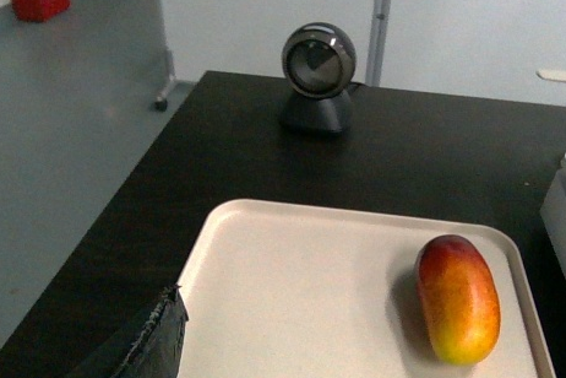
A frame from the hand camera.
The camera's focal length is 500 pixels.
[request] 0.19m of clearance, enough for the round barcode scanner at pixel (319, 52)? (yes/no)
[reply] yes
